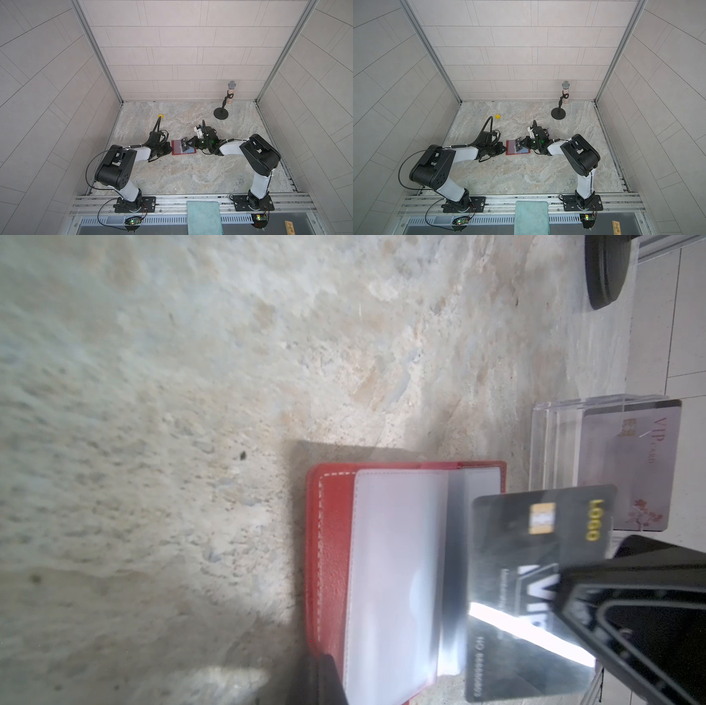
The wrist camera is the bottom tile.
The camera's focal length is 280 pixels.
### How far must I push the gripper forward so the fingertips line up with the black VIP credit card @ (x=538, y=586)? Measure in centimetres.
3.1 centimetres.

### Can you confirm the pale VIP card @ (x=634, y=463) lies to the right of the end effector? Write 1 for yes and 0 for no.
1

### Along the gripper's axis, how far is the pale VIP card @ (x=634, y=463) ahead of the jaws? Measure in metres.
0.141 metres.

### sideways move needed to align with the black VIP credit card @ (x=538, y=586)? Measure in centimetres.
9.7 centimetres to the right.

